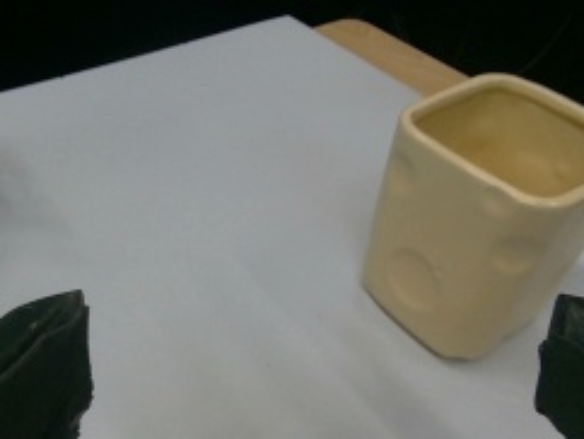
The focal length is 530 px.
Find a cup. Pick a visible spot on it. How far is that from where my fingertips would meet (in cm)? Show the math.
Where the fingertips would meet: pixel (301, 319), depth ≈ 11.2 cm
Cup: pixel (495, 218), depth ≈ 19.9 cm
Ahead = object depth − fingertip depth = 19.9 − 11.2 = 8.7 cm
Right of the fingertips ≈ 8.1 cm
Down from the fingertips ≈ -3.3 cm
Total distance = √(ahead² + right² + down²) = √(8.7² + 8.1² + (-3.3)²) = 12.3 cm
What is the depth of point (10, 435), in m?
0.066
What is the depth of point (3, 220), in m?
0.334
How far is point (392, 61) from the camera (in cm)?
51.5
